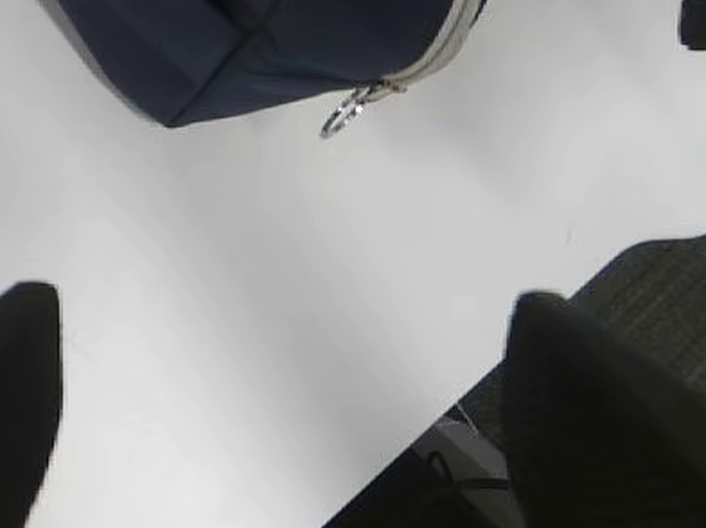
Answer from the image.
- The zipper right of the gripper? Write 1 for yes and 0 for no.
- 1
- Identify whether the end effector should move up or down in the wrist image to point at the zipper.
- Up
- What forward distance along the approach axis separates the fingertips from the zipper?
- 138 mm
